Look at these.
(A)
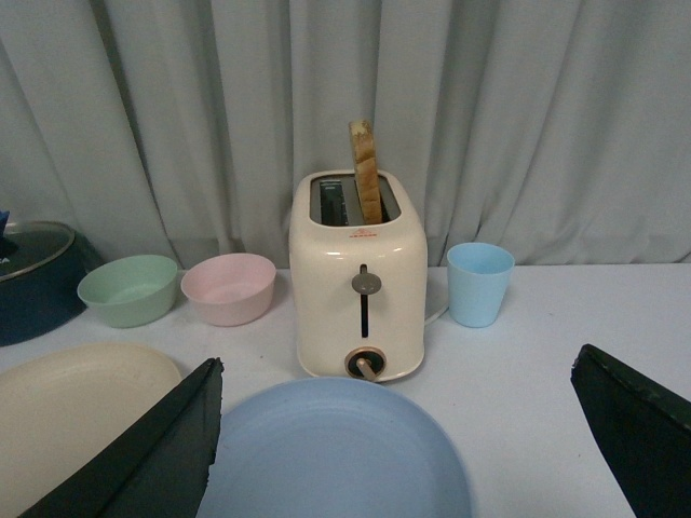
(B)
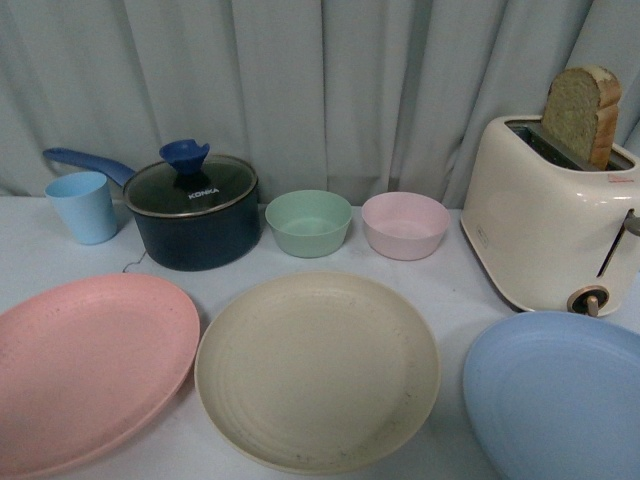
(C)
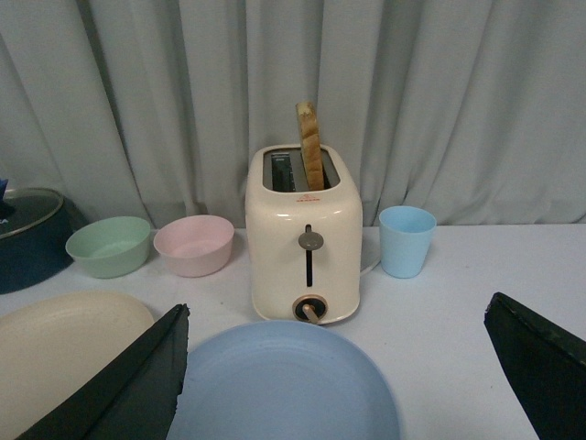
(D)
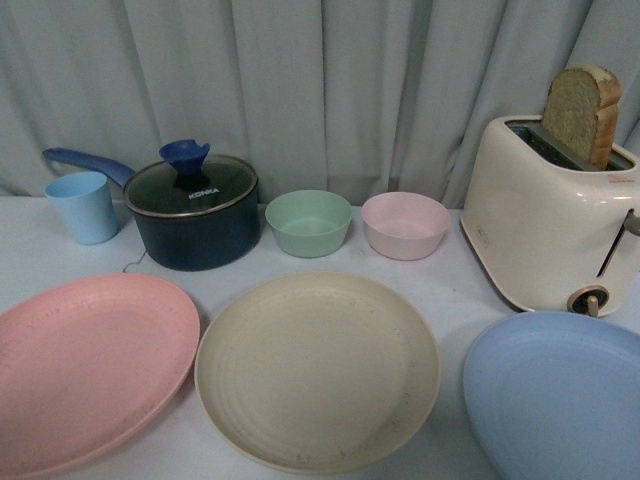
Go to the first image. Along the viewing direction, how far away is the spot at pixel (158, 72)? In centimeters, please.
roughly 48.5 cm

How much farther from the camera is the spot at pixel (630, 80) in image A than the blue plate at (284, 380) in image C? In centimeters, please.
11.2 cm

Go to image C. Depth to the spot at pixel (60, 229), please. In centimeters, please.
roughly 53.7 cm

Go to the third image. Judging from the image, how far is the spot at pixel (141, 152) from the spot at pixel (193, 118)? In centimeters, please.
roughly 10.4 cm

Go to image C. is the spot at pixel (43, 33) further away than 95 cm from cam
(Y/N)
N

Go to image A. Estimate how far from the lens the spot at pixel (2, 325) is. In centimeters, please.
roughly 48.7 cm

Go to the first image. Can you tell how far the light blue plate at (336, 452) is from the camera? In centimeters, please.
roughly 36.3 cm

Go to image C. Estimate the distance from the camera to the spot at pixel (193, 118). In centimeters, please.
roughly 52.2 cm

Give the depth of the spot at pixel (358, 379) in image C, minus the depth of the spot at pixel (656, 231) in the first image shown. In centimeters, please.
-23.5 cm

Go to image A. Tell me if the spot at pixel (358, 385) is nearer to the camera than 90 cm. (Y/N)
Y

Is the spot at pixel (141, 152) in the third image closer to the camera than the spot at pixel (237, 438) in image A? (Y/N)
N

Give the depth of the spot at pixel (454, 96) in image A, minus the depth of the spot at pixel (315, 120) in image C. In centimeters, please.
9.0 cm

